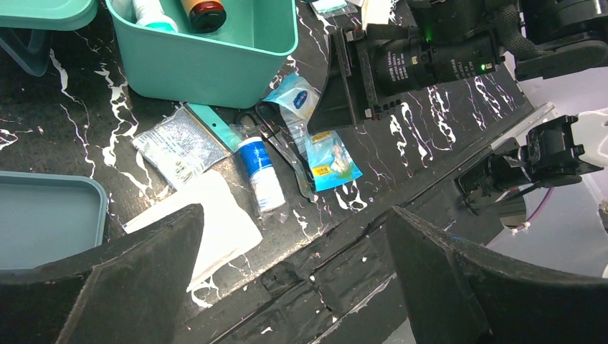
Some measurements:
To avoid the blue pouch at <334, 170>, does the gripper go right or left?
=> Left
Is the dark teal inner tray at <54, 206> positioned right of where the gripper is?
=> No
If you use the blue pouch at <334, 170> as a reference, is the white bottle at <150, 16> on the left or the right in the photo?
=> Left
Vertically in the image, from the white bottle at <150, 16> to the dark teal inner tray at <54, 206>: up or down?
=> Down
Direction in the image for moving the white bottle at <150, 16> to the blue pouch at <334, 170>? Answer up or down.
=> Down
